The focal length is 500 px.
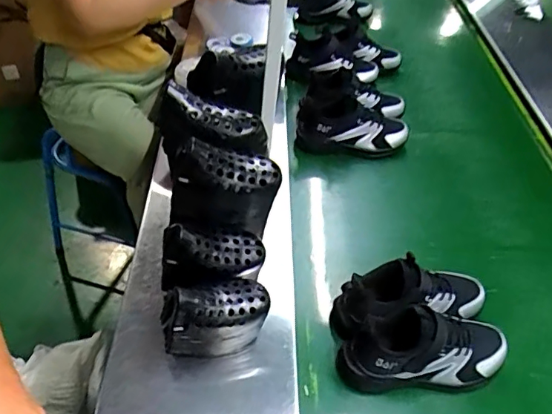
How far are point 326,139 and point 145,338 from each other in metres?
0.520

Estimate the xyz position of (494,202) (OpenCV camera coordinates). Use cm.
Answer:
(40.4, -0.8, 92.5)

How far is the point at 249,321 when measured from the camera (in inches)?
23.87

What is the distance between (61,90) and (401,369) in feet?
3.203

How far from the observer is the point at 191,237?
606 mm

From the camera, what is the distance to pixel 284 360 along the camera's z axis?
0.650m

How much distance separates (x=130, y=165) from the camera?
43.03 inches

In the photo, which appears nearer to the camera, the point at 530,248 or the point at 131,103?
the point at 530,248

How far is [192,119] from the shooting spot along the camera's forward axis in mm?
682

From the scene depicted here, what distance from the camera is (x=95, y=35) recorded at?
3.334 feet

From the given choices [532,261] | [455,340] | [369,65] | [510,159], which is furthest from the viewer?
[369,65]

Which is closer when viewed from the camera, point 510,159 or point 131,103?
point 510,159

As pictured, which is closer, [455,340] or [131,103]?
[455,340]

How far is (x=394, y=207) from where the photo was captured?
93.6 cm

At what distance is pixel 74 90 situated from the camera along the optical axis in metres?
1.163

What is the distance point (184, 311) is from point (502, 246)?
0.563 metres

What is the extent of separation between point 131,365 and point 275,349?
184 mm

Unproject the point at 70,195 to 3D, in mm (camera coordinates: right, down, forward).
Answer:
(-735, -41, 1788)

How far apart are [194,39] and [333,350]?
943mm

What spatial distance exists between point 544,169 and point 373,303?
56.8 cm

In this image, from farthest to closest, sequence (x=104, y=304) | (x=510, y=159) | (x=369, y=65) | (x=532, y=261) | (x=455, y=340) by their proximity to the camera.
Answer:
(x=104, y=304) → (x=369, y=65) → (x=510, y=159) → (x=532, y=261) → (x=455, y=340)

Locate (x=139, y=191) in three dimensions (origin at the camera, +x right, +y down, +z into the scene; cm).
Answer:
(-31.3, -3.5, 114.4)

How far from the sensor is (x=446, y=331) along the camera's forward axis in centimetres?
60.7
